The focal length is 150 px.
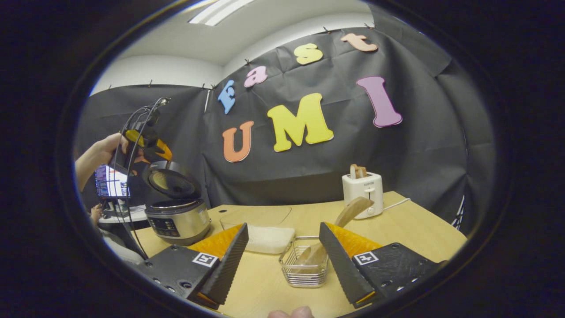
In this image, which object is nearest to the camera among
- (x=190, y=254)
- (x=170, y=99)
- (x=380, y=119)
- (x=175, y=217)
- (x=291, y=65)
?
(x=190, y=254)

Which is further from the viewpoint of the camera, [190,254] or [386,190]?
[386,190]

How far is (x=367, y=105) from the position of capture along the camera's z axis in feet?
1.763

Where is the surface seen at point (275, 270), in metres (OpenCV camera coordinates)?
(-0.013, 0.257, 0.258)

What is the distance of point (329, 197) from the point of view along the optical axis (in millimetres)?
717

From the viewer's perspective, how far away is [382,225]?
12.95 inches

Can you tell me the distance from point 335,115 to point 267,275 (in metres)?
0.763

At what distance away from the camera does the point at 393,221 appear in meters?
0.326

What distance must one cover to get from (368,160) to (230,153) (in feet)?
2.910

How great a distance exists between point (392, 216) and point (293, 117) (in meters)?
0.708

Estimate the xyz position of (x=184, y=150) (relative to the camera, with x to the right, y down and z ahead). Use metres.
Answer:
(-0.789, -0.197, 0.988)

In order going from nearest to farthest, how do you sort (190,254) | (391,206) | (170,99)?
(190,254), (391,206), (170,99)

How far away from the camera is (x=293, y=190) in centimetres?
79.4

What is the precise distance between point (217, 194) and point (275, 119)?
32.11 inches

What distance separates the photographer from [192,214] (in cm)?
40.8

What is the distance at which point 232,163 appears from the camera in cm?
99.8

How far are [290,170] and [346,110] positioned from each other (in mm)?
461

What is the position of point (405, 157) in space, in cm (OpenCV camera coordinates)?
(58.7, -8.0, 49.5)

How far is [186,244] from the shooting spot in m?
0.355

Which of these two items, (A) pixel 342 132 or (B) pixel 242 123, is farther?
(B) pixel 242 123

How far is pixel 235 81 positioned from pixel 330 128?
0.924 metres

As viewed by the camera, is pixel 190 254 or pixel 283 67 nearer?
pixel 190 254

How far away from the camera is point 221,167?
104.4cm
